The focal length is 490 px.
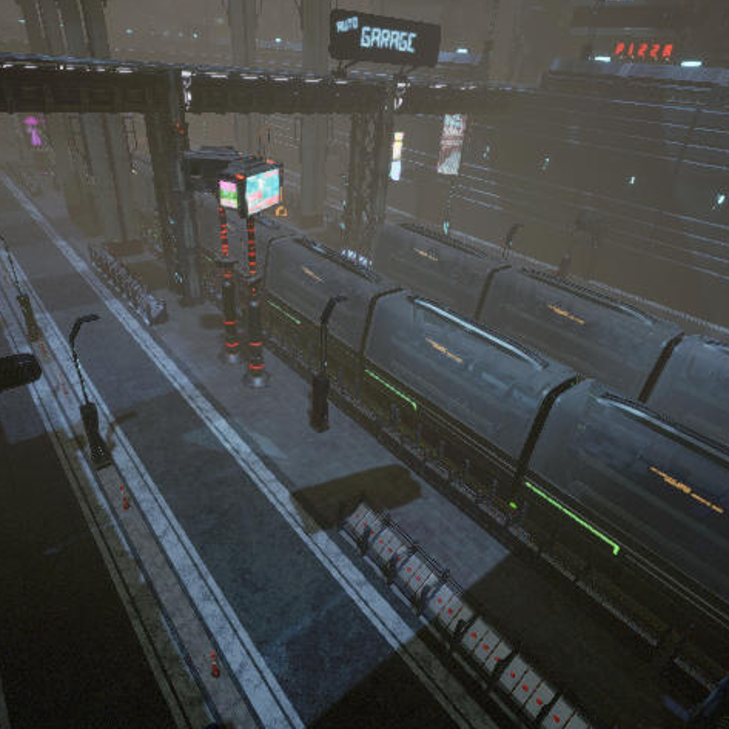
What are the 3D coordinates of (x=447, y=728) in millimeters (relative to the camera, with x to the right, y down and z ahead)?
(1920, 8387, 11484)

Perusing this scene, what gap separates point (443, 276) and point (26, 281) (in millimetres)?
25021

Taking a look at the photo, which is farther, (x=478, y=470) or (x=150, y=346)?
(x=150, y=346)

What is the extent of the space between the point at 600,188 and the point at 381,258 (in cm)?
1783

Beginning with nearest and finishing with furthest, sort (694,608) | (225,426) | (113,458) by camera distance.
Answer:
(694,608) → (113,458) → (225,426)

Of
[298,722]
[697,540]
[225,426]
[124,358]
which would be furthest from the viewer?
[124,358]

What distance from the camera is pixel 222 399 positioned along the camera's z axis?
21.4m

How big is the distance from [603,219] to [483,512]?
2655cm

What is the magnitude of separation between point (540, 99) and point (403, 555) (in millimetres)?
35372

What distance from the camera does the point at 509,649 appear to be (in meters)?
12.4

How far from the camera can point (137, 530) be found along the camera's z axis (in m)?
15.4

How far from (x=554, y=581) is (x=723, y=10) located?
1768 inches

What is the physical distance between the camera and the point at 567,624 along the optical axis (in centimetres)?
1384

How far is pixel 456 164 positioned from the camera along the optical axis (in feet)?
143

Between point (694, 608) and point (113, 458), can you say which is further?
point (113, 458)

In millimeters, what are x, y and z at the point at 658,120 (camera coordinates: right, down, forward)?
(18726, -15511, 31227)

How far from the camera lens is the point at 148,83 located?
2176 centimetres

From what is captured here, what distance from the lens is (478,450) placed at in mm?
17684

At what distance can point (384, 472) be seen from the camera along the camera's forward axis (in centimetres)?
1836

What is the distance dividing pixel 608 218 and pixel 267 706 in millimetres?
35181

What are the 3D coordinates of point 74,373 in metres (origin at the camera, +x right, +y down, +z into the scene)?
(-13.04, 0.40, 22.19)

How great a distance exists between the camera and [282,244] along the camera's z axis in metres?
25.8

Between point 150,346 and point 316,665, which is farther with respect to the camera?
point 150,346
